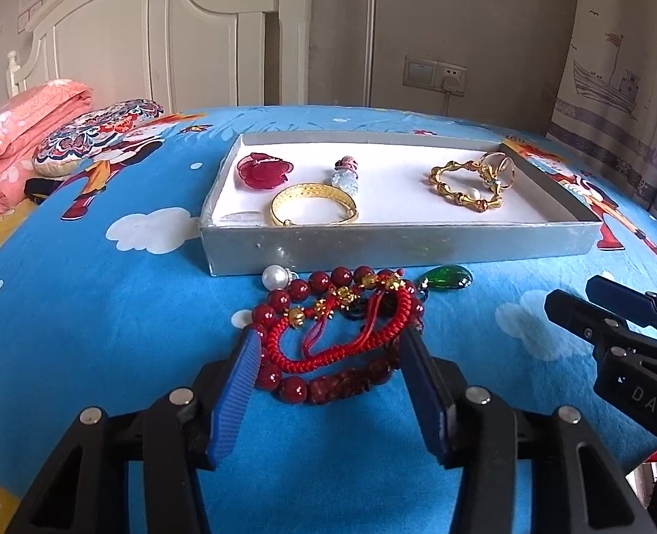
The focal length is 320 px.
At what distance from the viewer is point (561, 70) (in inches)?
24.57

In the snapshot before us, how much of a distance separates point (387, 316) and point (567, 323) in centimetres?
9.8

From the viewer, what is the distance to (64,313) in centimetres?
14.4

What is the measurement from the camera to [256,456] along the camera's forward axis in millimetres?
103

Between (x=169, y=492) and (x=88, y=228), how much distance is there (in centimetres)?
24.9

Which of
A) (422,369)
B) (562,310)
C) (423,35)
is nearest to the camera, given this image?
(422,369)

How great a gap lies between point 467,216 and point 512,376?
0.144m

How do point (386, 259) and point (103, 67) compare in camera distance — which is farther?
point (103, 67)

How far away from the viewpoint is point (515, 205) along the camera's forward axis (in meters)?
0.258

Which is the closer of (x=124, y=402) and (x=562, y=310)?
(x=124, y=402)

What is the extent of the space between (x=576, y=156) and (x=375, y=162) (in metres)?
0.496

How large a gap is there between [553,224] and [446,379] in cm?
17.0

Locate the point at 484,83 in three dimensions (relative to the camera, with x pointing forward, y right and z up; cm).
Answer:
(71.9, 43.2, 50.2)

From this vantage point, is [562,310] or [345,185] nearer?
[562,310]

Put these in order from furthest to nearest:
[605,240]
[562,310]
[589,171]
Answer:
[589,171] → [605,240] → [562,310]

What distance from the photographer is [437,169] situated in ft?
0.935

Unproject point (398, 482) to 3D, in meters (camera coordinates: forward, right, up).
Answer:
(0.097, 0.025, -0.078)

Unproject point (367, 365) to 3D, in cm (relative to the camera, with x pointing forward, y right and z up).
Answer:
(13.0, 1.6, -4.1)

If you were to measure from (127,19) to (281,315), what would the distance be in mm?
1155

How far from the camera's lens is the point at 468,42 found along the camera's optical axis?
2.158ft

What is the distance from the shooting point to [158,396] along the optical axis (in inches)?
4.62

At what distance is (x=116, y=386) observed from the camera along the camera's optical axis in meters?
0.117

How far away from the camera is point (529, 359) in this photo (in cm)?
13.7
